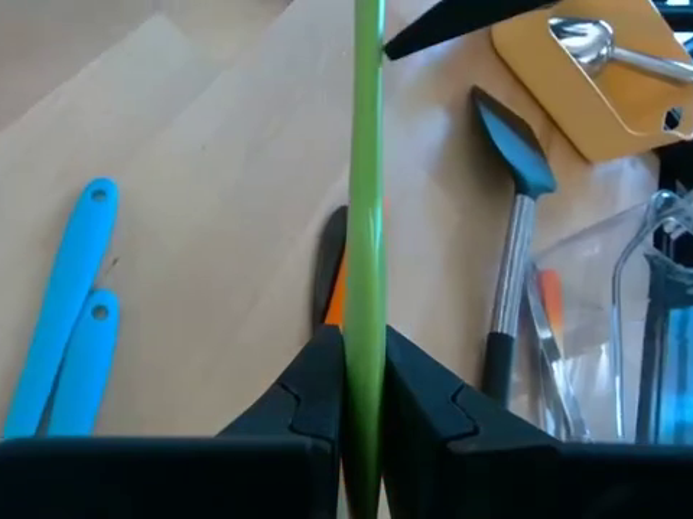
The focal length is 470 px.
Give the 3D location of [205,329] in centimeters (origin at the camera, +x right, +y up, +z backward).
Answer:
(-6.2, -3.1, -20.1)

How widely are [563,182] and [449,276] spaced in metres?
0.15

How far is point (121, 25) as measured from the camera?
213 mm

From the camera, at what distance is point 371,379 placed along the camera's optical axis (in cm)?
8.0

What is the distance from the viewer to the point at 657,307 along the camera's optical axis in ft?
1.29

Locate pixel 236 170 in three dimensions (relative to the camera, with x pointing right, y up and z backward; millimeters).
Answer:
(-55, 44, -227)

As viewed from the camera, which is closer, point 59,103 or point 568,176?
point 59,103

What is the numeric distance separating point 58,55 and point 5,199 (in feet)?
0.23

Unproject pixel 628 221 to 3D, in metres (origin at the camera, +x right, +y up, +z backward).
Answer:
(0.232, 0.031, -0.403)

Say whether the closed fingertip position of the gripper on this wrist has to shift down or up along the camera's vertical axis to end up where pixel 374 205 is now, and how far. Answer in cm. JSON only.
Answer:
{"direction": "up", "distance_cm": 3.0}

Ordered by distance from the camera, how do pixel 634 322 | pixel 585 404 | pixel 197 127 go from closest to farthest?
pixel 197 127 → pixel 585 404 → pixel 634 322

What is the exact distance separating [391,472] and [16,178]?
0.595 feet

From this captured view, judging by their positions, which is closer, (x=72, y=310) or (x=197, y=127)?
(x=72, y=310)

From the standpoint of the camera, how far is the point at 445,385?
0.07 m

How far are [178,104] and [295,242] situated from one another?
0.287ft

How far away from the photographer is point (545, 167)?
0.33 metres

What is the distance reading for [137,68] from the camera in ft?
0.70

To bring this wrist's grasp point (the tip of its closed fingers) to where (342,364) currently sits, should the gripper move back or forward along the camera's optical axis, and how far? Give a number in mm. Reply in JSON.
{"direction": "back", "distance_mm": 27}

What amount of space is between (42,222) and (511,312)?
25.2 centimetres

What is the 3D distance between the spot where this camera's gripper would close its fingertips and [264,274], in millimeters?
120

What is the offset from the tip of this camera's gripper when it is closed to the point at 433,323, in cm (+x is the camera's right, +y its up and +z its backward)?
(4.8, -1.6, -16.0)

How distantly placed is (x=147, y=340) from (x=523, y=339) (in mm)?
226

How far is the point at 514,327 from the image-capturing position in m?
0.29

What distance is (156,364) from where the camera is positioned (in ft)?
0.61

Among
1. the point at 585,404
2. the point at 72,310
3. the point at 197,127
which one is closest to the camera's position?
the point at 72,310

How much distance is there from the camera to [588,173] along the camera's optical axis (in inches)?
15.47
